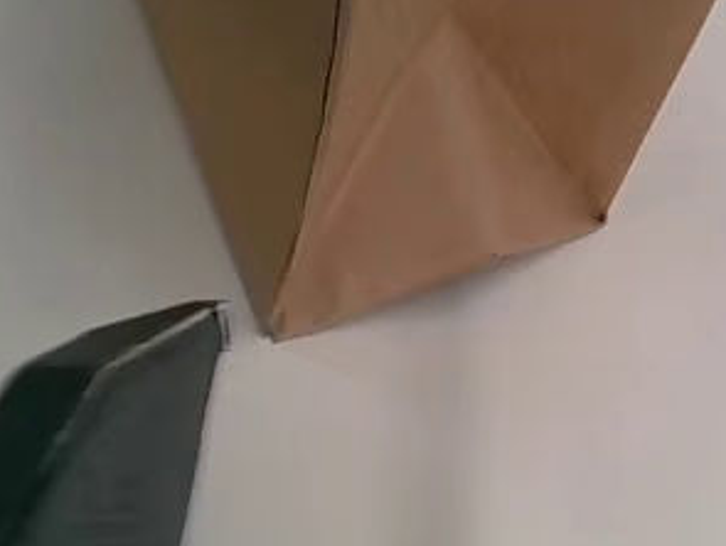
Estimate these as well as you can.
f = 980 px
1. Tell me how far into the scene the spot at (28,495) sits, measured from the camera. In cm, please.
6.5cm from the camera.
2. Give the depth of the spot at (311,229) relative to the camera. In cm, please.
Its depth is about 19.5cm.
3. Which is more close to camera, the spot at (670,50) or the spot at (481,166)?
The nearer one is the spot at (670,50).
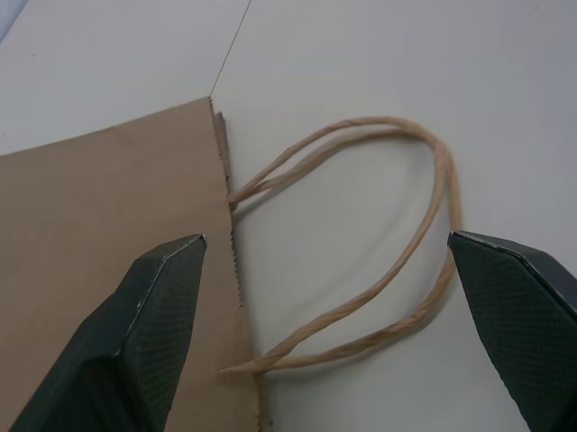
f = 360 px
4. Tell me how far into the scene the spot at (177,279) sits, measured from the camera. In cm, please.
7.7cm from the camera.
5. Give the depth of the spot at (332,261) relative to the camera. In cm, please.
Its depth is about 13.8cm.
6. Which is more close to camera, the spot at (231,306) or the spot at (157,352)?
The nearer one is the spot at (157,352).
